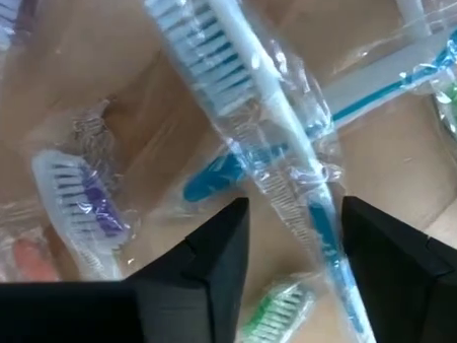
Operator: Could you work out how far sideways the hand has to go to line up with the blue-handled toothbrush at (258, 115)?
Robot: 1.4 centimetres left
